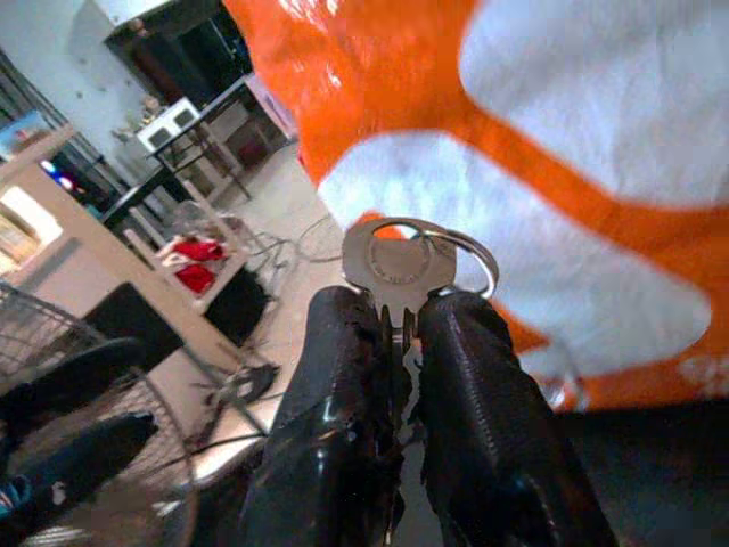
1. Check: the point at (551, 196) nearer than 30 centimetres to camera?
yes
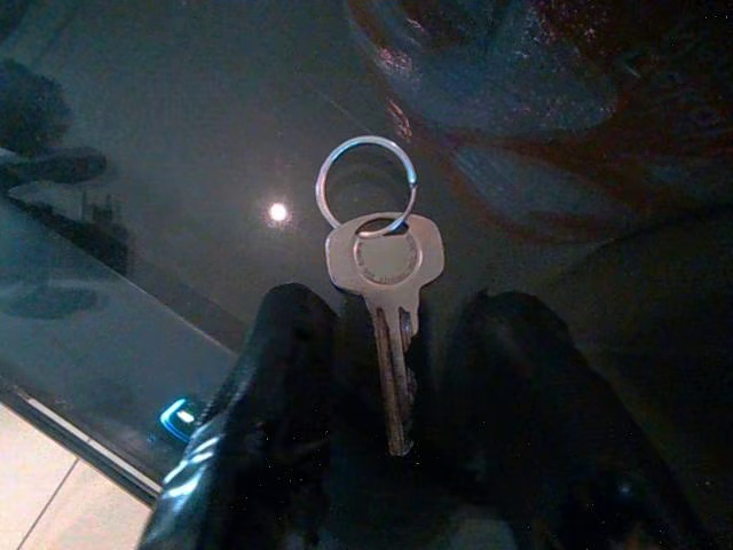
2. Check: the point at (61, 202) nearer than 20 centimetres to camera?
yes
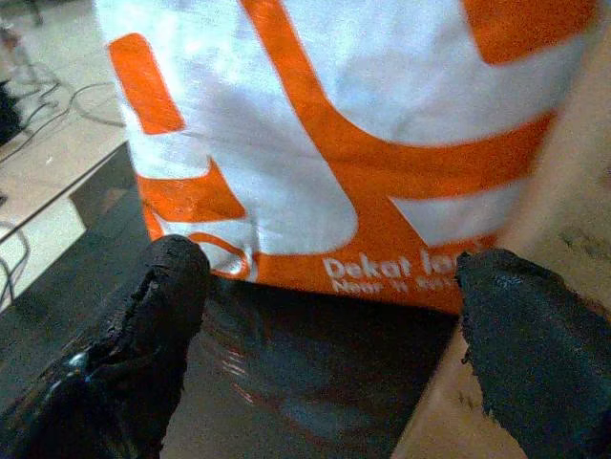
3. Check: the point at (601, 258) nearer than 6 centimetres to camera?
no
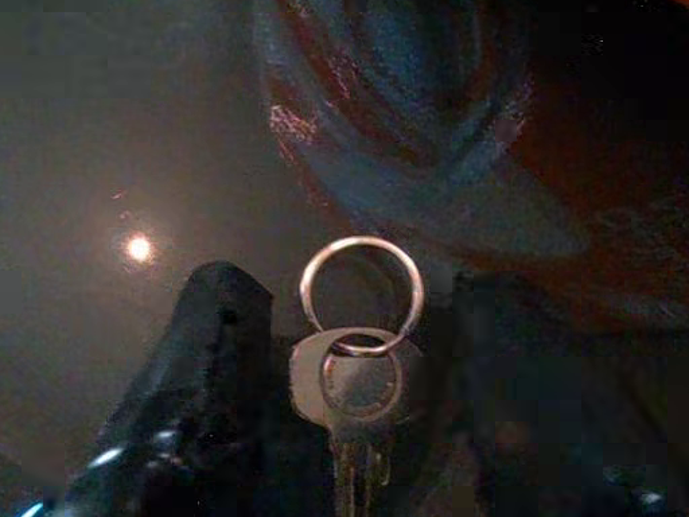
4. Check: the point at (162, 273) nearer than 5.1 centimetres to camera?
no
